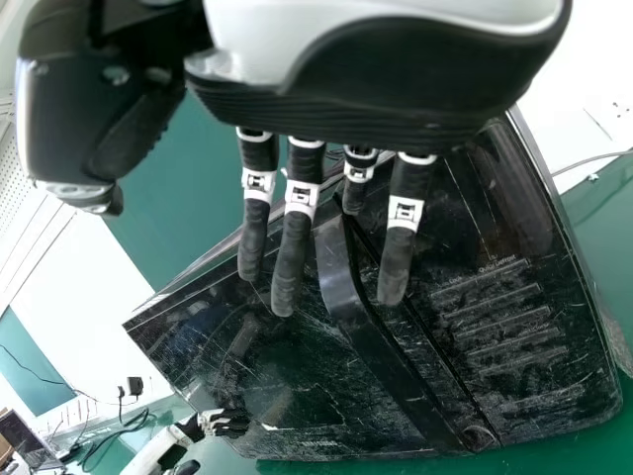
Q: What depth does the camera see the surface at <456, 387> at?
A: 9.2 inches
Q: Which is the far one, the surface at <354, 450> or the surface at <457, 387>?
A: the surface at <354, 450>
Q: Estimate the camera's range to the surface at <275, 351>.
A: 10.9 inches
